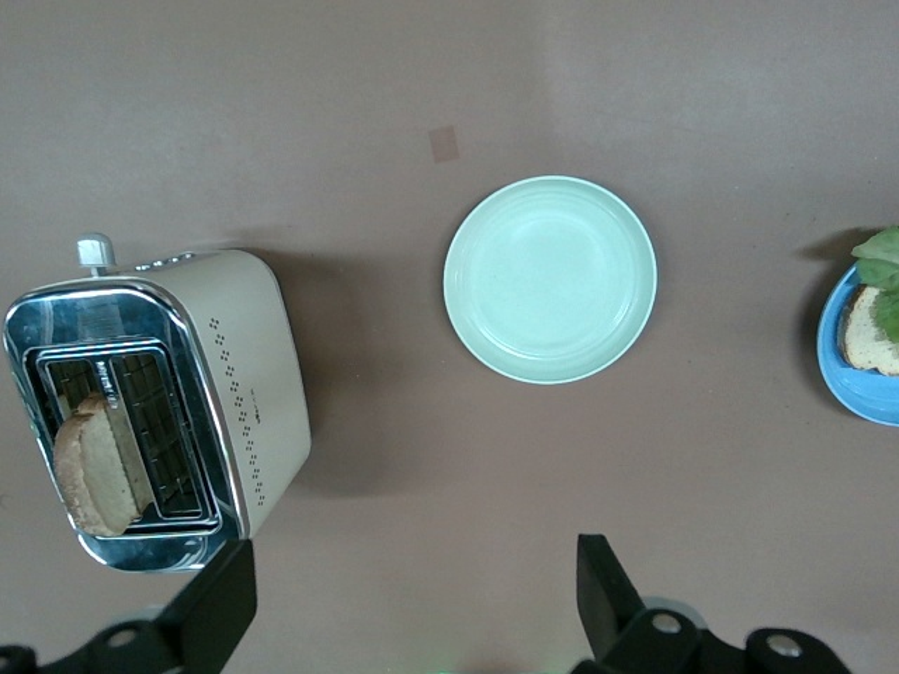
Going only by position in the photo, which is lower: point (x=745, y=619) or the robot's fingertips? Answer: Point (x=745, y=619)
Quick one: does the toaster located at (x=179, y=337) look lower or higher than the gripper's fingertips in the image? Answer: Higher
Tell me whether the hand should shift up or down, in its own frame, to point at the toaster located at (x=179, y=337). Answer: up
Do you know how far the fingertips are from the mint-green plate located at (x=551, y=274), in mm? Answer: 401
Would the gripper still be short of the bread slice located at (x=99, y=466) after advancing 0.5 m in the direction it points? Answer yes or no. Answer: No
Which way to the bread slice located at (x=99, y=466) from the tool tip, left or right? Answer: left
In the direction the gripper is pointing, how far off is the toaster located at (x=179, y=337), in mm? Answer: 229
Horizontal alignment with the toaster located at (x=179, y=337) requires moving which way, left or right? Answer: left
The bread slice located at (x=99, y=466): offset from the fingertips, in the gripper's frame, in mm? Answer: left: 249, down: 48, forward: 226
